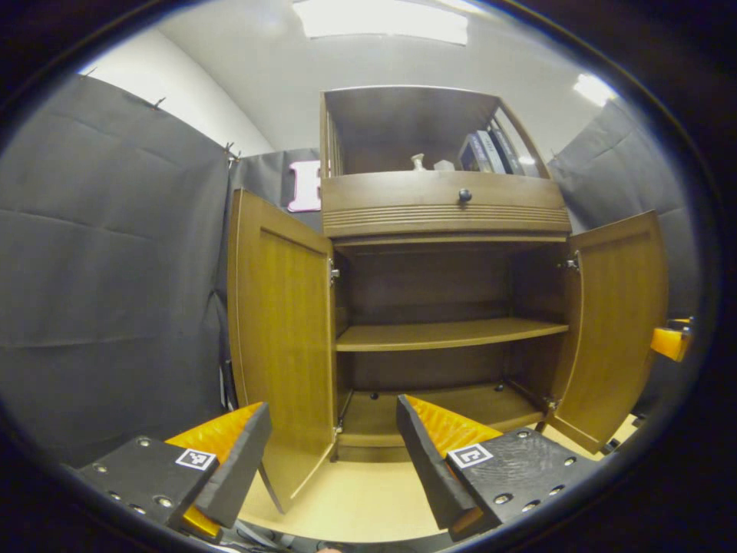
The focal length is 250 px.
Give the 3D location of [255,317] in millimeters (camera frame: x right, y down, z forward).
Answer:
(-111, 46, 221)

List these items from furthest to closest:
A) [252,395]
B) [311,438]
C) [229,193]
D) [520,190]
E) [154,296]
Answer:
[229,193] → [154,296] → [520,190] → [311,438] → [252,395]

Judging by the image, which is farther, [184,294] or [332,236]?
[184,294]

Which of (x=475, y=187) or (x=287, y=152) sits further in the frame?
(x=287, y=152)

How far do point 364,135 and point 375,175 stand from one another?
0.475 meters

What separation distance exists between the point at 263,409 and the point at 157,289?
0.919 meters

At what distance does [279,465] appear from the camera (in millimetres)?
223

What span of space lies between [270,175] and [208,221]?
464 millimetres

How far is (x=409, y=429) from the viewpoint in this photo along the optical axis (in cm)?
11.0

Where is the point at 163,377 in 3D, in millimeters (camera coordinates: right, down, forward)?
(-746, 437, 609)

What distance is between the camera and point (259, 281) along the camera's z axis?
0.235 meters

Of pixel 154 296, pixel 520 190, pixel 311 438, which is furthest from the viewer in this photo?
pixel 154 296

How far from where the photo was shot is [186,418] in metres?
0.629

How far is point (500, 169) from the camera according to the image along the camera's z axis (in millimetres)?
627

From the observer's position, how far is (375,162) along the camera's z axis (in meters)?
0.867

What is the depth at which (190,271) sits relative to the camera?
0.860 meters

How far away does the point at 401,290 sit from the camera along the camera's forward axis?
807mm

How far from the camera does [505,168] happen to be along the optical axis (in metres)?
0.639

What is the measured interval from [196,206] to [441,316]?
1.195m

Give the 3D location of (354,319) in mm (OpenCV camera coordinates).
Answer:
(-45, 162, 801)

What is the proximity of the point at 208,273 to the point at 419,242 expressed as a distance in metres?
0.967

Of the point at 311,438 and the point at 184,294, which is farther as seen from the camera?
the point at 184,294

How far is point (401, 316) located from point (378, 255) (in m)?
0.241
